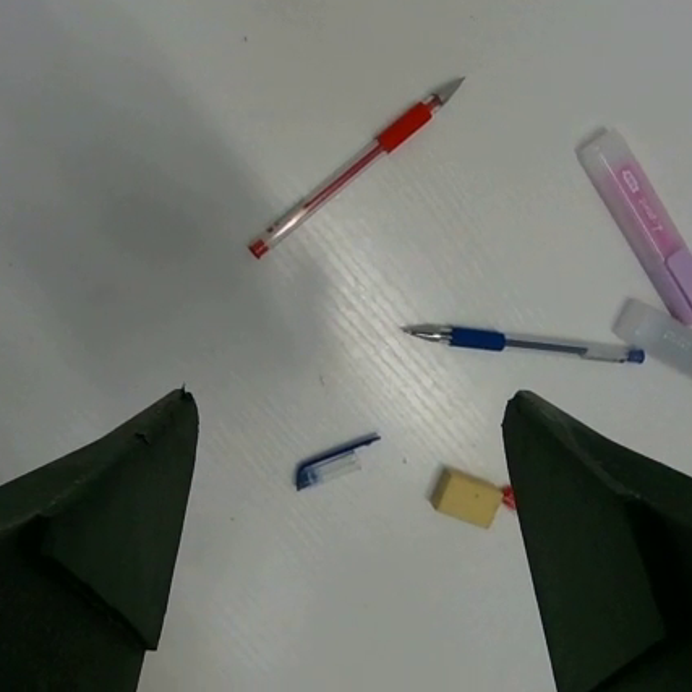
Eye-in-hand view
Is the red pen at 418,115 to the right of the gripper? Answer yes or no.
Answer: yes
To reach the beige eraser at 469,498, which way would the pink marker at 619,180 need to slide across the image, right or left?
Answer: left
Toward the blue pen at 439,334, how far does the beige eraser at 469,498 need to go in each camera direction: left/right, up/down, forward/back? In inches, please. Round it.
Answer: 1 inch left, then 3 inches up, then 0 inches back
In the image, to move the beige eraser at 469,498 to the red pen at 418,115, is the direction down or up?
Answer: up
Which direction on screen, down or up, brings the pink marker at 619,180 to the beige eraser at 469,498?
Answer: down
